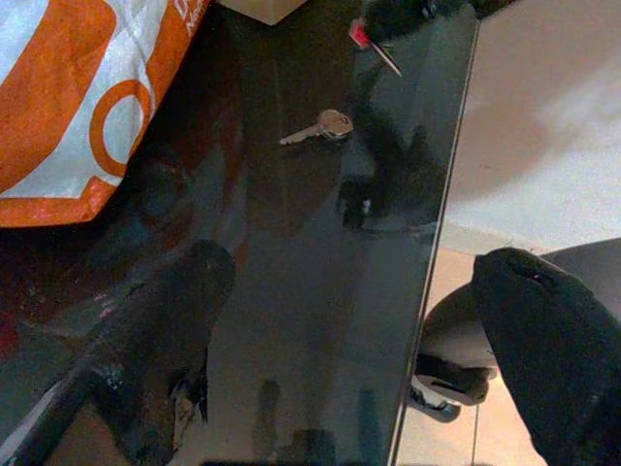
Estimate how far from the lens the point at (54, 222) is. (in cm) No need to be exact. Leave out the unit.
23
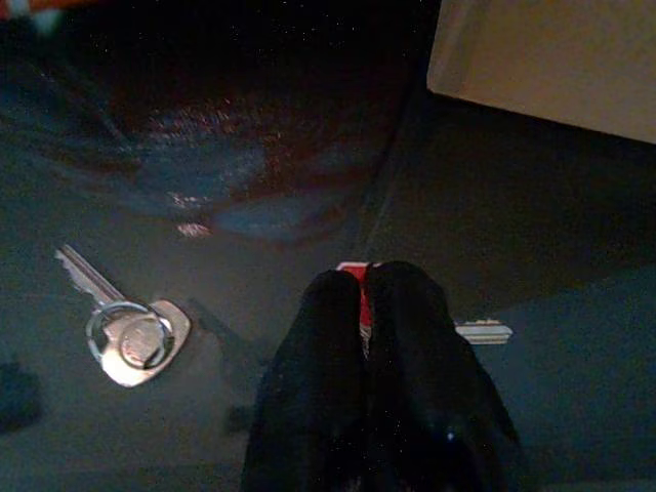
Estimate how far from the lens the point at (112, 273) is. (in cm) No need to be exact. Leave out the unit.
15
